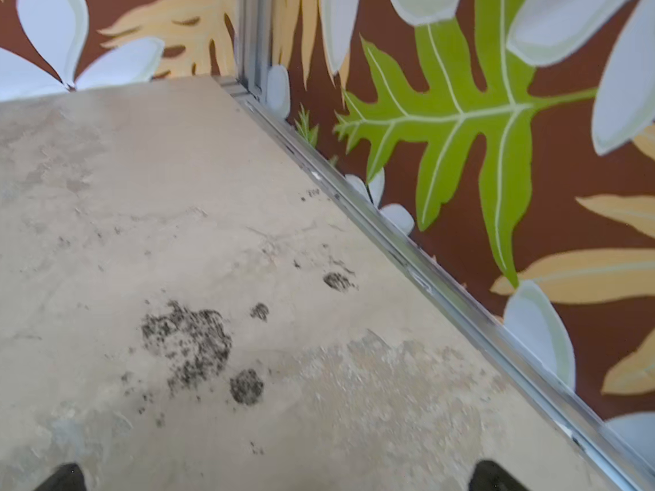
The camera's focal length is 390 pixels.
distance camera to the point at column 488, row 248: 32.6 cm
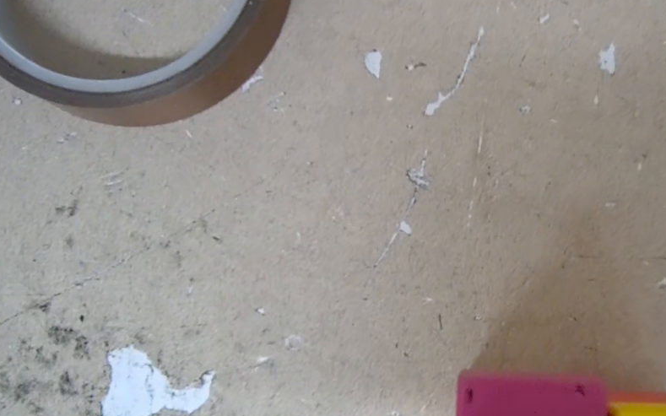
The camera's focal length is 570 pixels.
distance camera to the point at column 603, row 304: 15.2 cm
